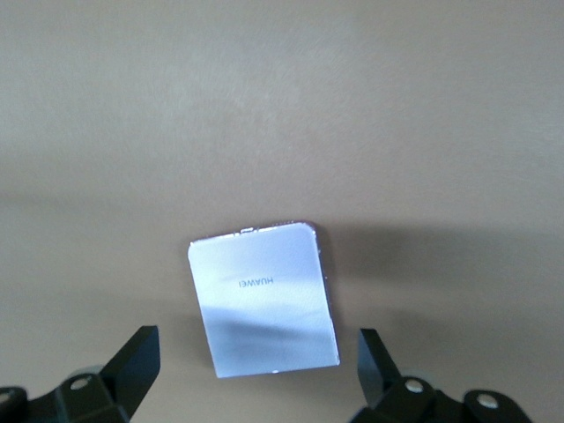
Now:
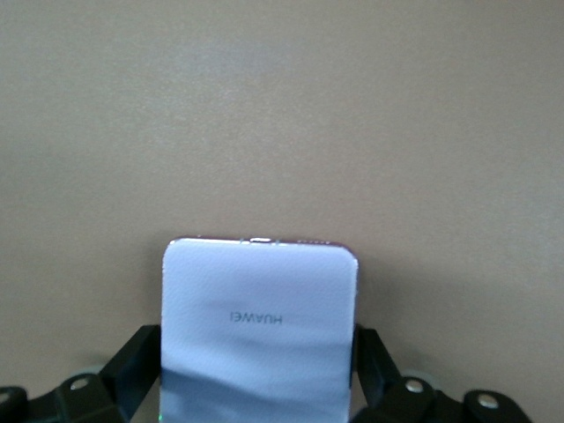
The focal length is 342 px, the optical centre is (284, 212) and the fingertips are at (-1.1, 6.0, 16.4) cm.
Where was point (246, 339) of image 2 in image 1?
[253, 296]
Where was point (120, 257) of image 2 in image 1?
[162, 261]
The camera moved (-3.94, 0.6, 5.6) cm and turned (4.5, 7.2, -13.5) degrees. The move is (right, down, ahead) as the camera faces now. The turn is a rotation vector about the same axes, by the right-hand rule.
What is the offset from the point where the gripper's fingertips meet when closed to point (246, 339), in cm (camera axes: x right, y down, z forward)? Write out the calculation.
Same point in image 1: (253, 296)
Lens distortion: small
Without the rotation = (253, 296) rotated by (-4.5, -7.2, 13.5) degrees = (185, 312)
Shift in x = 185 - 246 = -61 px
Pixels from centre = 185 - 284 = -99 px
Depth = (focal length · move right - pixels from centre · move ahead) / shift = (342 · (-3.94) - (-99) · 5.6) / (-61) = (-1347.48 - (-554.4)) / (-61) = -793.08 / (-61) = 13.0 cm
Right of the camera = (x - centre x) · depth / focal length = (246 - 284) · 13.0 / 342 = -1.4 cm
Down from the camera = (y - centre y) · depth / focal length = (339 - 212) · 13.0 / 342 = 4.8 cm
From the fingertips = (right, down, depth) - fingertips = (-1.4, 4.8, 13.0) - (-1.1, 6.0, 16.4) = (-0.3, -1.2, -3.4) cm
Would closing now pinch that exact spot? maybe
